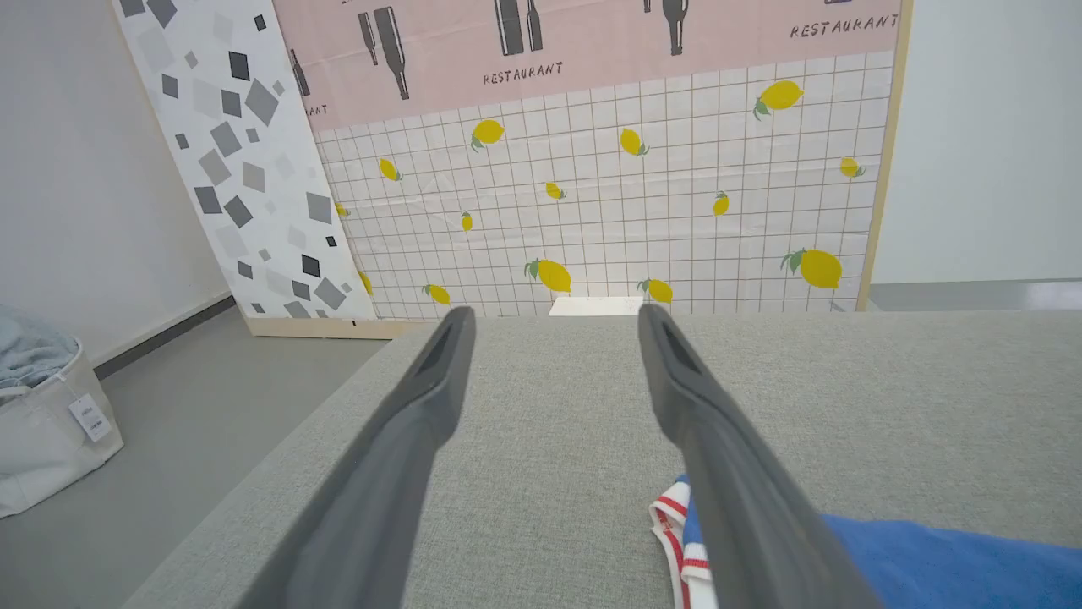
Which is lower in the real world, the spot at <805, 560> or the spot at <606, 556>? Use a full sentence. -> Of the spot at <805, 560> and the spot at <606, 556>, the spot at <606, 556> is lower.
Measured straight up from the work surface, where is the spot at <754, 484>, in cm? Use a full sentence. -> Measured up from the work surface, the spot at <754, 484> is at 18.1 centimeters.
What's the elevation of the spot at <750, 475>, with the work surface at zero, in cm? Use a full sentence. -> Measured up from the work surface, the spot at <750, 475> is at 18.1 centimeters.
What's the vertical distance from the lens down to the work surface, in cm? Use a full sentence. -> The lens's height over the work surface is 24.0 centimeters.
